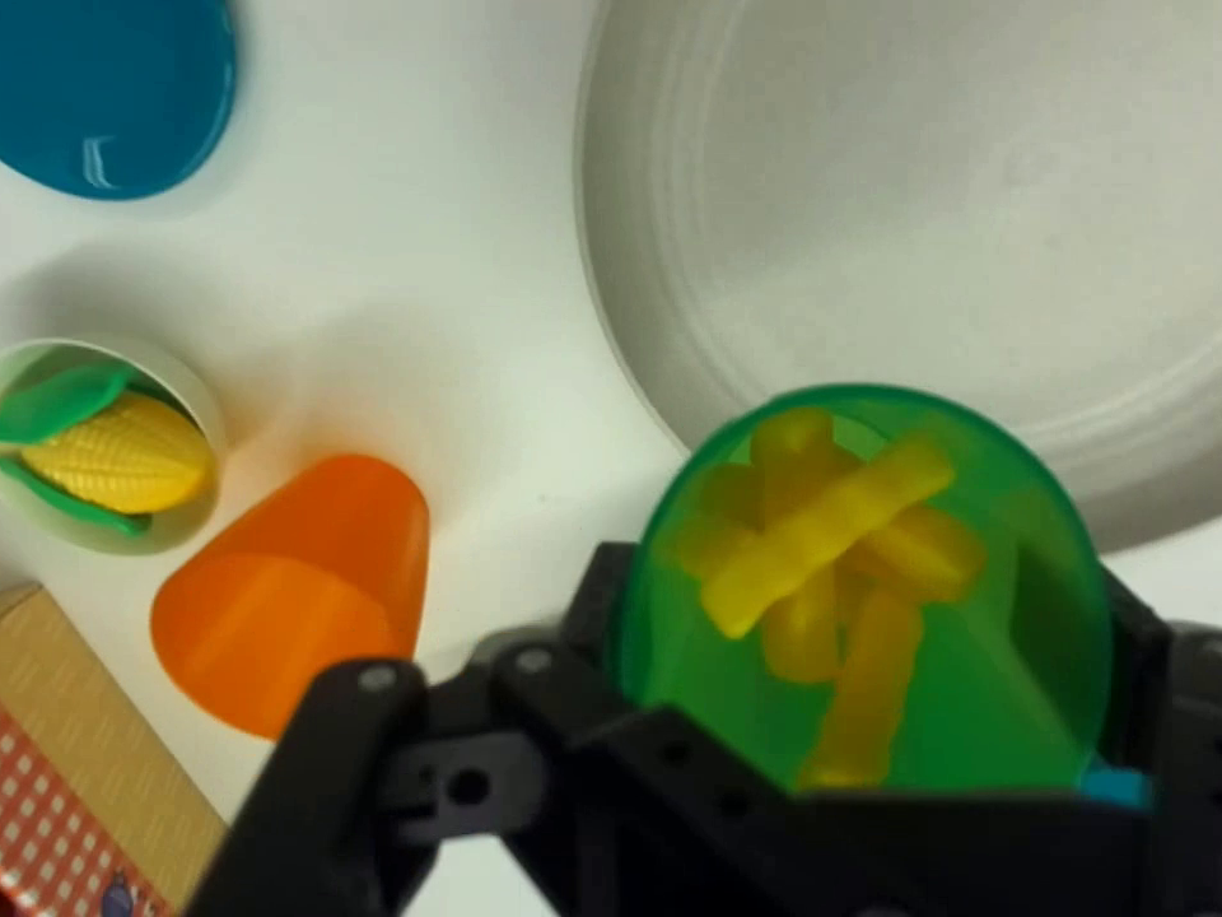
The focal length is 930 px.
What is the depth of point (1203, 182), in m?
0.266
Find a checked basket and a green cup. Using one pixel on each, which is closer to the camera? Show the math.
Checked basket: pixel (84, 752), depth ≈ 37.1 cm
Green cup: pixel (974, 725), depth ≈ 15.0 cm
Compare the depths: 15.0 < 37.1
Answer: green cup
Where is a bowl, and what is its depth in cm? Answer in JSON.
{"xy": [94, 348], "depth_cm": 28.6}
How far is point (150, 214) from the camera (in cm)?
29.7
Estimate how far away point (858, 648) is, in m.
0.157
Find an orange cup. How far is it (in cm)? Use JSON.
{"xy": [294, 586], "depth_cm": 27.6}
